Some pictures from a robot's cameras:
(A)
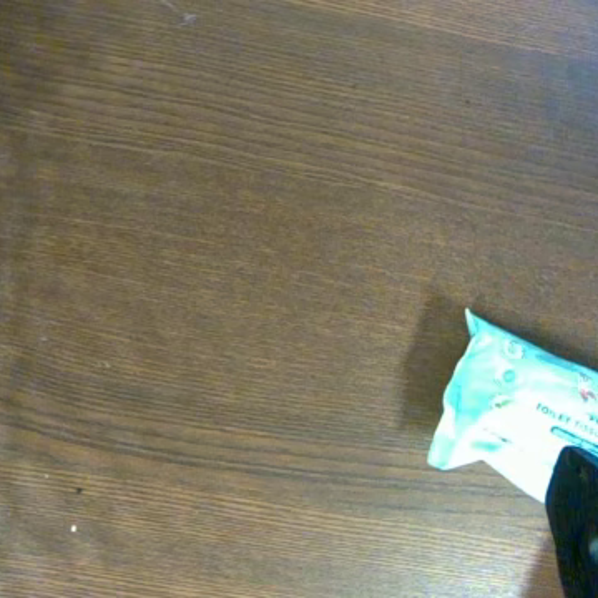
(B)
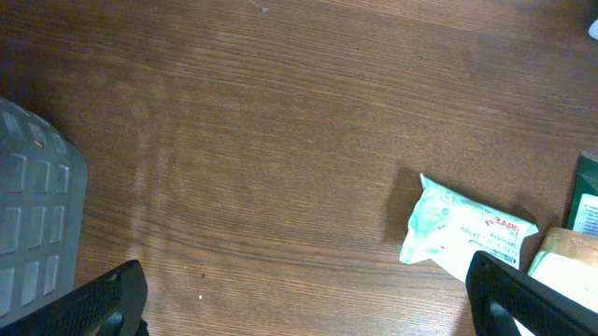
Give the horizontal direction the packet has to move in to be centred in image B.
left

